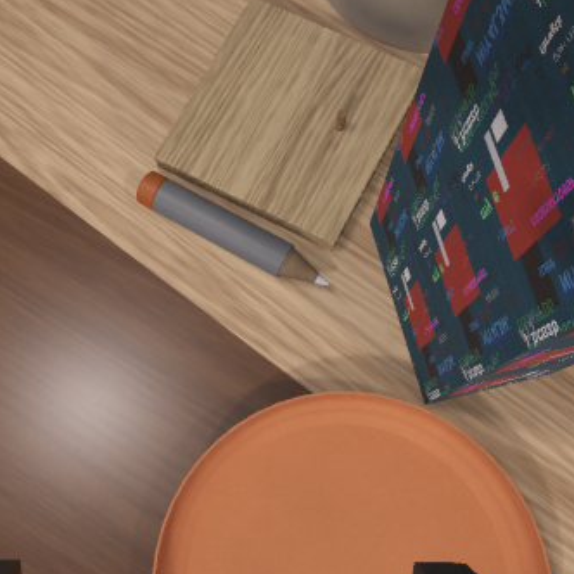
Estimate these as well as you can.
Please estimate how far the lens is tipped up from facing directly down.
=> 17°.
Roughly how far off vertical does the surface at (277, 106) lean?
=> 90°.
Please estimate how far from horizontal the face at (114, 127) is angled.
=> 0°.
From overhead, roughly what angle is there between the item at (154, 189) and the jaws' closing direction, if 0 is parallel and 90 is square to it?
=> 30°.
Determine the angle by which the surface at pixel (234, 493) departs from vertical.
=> 90°.
